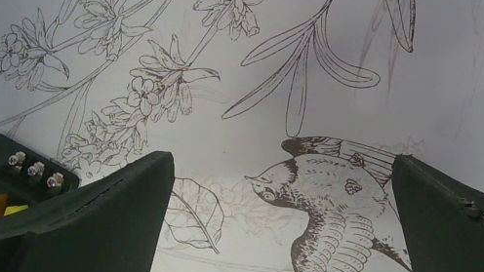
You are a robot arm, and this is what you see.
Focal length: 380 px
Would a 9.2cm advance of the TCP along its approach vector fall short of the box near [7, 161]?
no
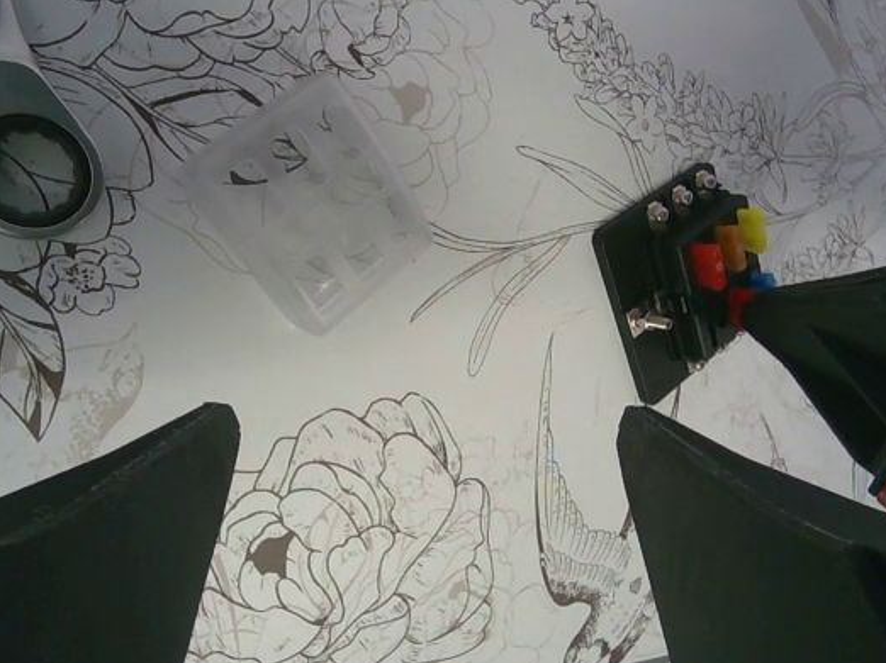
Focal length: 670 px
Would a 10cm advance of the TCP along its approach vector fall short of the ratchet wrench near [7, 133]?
no
